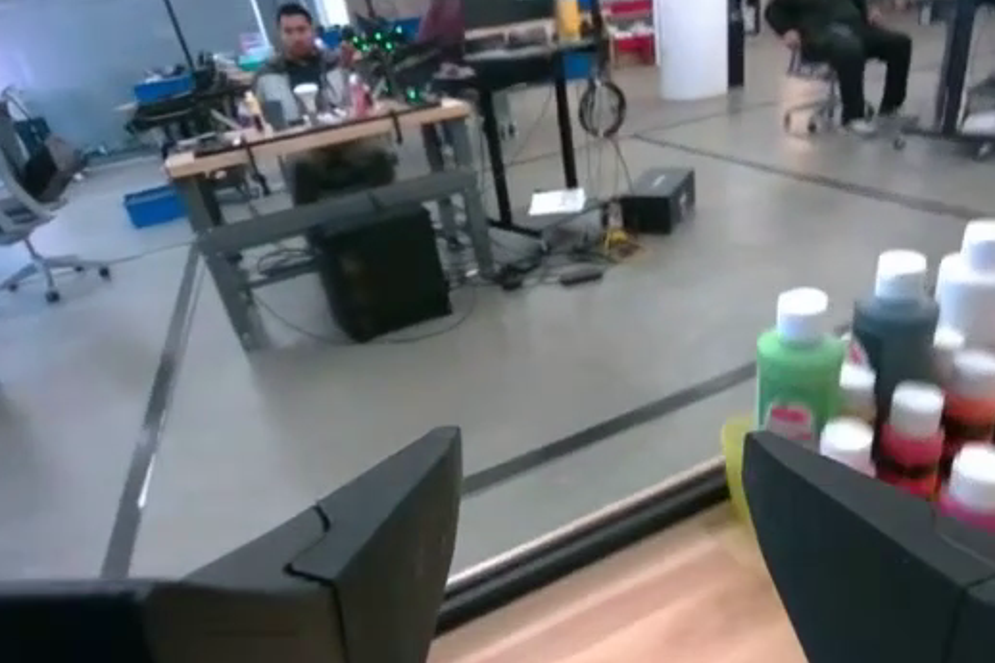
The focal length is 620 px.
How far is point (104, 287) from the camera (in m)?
3.76
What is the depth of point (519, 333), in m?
2.46
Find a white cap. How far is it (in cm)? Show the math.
Location: (984, 466)
Edges: (975, 510), (990, 445)
Size in pixels = √((990 - 975)² + (510 - 445)²) = 67 px
Actual size ≈ 3.5 cm
Depth = focal length · actual size / size in pixels = 620 · 3.5 / 67 = 32.4 cm
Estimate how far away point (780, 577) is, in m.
0.09
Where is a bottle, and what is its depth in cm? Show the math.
Location: (800, 352)
Edges: (757, 365), (839, 367)
Size in pixels = √((839 - 757)² + (367 - 365)²) = 82 px
Actual size ≈ 4.5 cm
Depth = focal length · actual size / size in pixels = 620 · 4.5 / 82 = 34.0 cm
